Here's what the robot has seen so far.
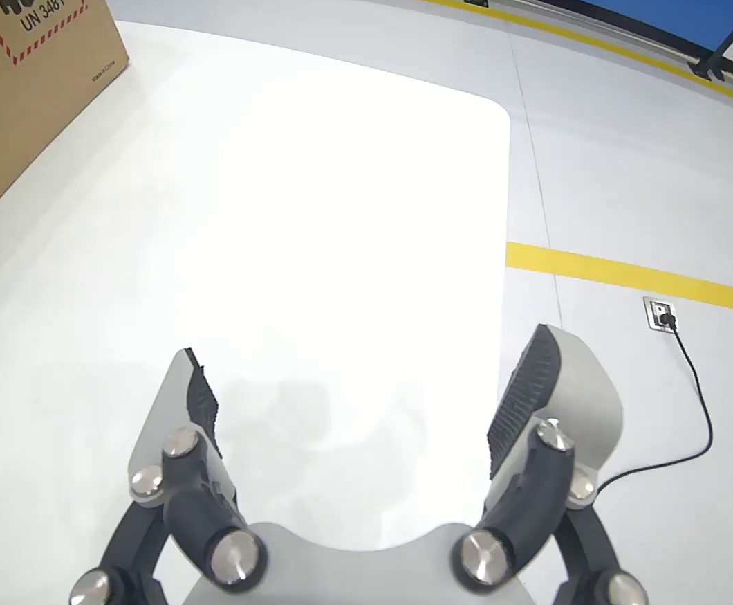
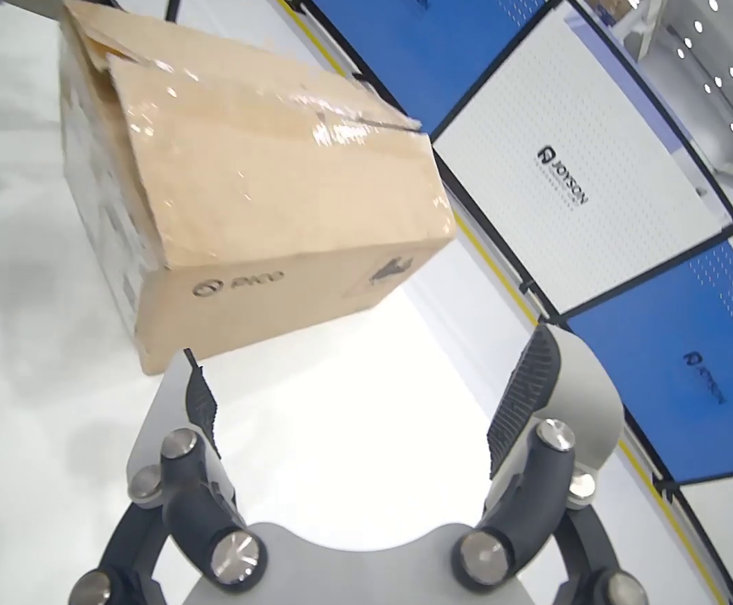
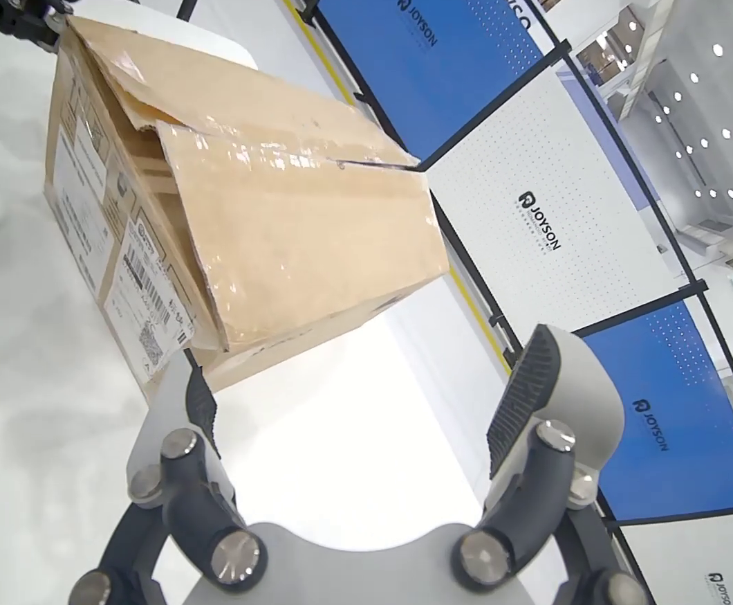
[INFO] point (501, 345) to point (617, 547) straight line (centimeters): 185
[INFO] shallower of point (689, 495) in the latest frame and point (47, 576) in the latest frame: point (47, 576) in the latest frame
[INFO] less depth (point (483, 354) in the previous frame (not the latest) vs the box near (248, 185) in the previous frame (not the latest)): box near (248, 185) in the previous frame (not the latest)
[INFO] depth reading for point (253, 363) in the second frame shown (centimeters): 35
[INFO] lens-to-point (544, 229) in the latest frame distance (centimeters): 207
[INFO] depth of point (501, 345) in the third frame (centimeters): 239
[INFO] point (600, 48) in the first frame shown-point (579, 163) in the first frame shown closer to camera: point (579, 163) in the first frame shown
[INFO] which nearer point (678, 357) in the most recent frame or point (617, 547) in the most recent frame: point (678, 357) in the most recent frame
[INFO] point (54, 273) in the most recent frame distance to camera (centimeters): 28
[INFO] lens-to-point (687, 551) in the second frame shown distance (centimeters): 203
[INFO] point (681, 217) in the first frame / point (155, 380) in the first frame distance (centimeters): 184
